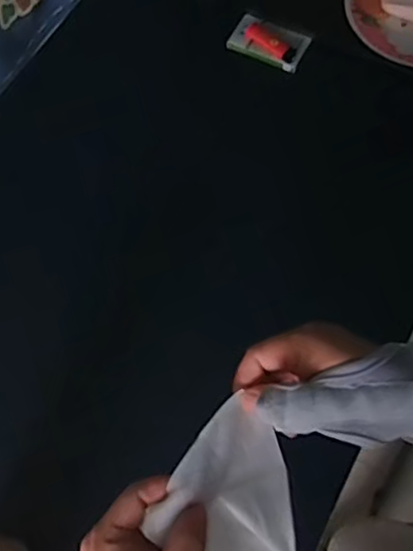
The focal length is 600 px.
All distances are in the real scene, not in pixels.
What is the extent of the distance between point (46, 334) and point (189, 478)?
0.309 meters

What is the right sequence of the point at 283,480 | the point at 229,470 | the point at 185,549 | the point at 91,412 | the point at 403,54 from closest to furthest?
the point at 185,549, the point at 229,470, the point at 283,480, the point at 91,412, the point at 403,54

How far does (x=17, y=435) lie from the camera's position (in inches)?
23.39

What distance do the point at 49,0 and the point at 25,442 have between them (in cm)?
120.5

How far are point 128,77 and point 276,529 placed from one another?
2.129ft

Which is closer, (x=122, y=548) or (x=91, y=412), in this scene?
(x=122, y=548)

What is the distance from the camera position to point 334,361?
1.238ft

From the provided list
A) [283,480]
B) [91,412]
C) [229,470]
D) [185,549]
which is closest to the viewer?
[185,549]

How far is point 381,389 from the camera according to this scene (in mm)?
370

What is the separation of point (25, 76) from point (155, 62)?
0.626 feet

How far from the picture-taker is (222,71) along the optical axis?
88.0 cm

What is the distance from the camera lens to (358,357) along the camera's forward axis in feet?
1.248

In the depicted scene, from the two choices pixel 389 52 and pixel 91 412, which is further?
pixel 389 52

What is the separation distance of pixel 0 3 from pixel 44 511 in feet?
3.730

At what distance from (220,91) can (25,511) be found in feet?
2.030

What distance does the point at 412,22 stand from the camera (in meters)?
0.757

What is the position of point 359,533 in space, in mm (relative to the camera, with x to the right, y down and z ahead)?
(198, 334, 806)

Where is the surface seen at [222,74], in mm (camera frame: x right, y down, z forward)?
(24, -302, 882)

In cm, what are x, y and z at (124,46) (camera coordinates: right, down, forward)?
(-12.0, -33.5, 85.3)

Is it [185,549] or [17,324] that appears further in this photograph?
[17,324]

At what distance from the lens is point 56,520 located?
0.587 m

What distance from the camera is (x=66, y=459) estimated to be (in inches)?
23.72

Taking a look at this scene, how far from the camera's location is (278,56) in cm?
76.5
